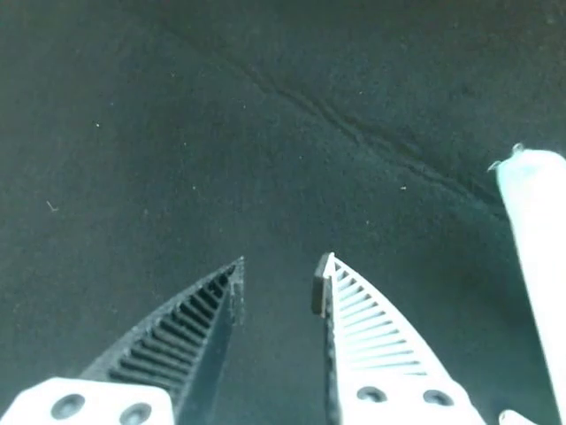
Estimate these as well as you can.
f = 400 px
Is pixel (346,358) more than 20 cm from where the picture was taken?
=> no
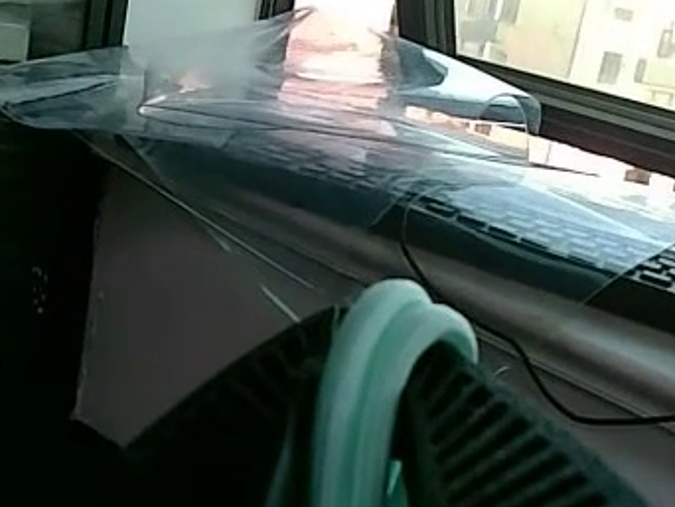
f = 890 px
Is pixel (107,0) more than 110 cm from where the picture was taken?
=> no
